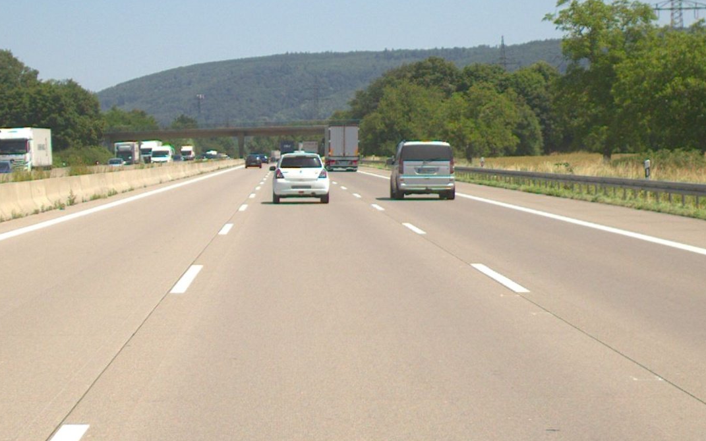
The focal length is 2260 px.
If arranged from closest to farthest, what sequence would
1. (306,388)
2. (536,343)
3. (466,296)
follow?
(306,388), (536,343), (466,296)

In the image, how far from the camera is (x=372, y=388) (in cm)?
1456

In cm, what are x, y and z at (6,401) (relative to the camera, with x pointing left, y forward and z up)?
(211, 1377, -109)

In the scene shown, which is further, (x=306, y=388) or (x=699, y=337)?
(x=699, y=337)

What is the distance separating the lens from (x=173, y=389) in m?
14.5

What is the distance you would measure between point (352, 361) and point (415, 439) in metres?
4.36

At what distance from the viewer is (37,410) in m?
13.4

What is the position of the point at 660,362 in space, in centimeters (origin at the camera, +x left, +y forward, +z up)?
(-221, 1628, -101)

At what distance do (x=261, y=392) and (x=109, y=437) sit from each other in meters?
2.45

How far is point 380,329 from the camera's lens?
1942 centimetres

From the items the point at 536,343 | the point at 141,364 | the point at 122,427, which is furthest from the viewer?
the point at 536,343

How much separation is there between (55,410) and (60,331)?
5.93 m

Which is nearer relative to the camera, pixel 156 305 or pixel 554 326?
pixel 554 326

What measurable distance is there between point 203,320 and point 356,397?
6.39 meters

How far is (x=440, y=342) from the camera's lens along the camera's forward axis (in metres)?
18.0

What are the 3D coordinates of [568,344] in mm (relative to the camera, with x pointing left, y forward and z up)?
(-1707, 17903, -971)

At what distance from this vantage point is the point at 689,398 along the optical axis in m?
14.0

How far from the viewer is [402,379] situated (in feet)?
49.7

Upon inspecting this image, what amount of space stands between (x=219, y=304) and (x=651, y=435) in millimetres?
10504

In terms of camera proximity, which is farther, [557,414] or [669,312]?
[669,312]

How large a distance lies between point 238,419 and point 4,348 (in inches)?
195

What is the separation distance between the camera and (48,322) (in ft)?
65.9

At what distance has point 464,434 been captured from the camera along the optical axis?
40.0 ft
